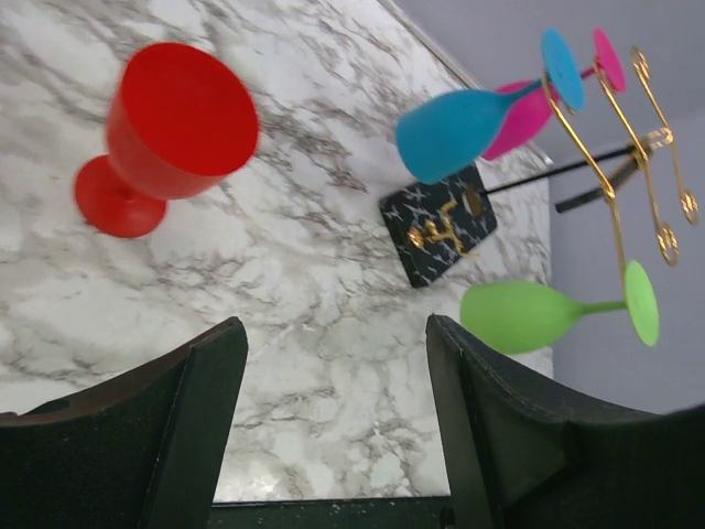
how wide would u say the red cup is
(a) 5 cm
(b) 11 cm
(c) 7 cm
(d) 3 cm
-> (c) 7 cm
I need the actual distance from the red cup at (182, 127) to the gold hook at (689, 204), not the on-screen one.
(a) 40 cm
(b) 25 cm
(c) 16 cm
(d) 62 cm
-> (d) 62 cm
